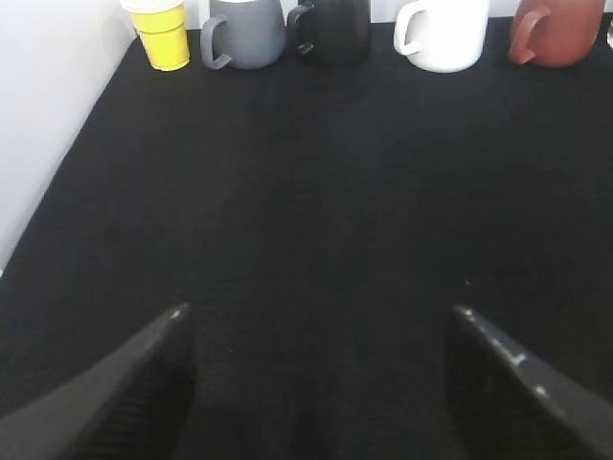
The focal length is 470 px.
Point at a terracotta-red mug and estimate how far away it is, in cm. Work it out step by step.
Pixel: (554, 33)
Edge pixels: (511, 33), (597, 33)
Size in pixels = 597 − 511 = 86 px
Actual size ≈ 8.9 cm
Distance from the camera = focal length × actual size / size in pixels = 470 × 8.9 / 86 = 48.6 cm
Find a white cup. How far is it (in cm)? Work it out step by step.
Pixel: (443, 31)
Edge pixels: (395, 36), (484, 36)
Size in pixels = 484 − 395 = 89 px
Actual size ≈ 9.4 cm
Distance from the camera = focal length × actual size / size in pixels = 470 × 9.4 / 89 = 49.6 cm
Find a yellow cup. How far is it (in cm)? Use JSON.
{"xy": [158, 19], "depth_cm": 51.5}
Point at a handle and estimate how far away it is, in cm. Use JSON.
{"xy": [215, 21], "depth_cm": 50.7}
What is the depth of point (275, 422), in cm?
27.0
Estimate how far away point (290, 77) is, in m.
0.53
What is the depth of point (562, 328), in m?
0.30
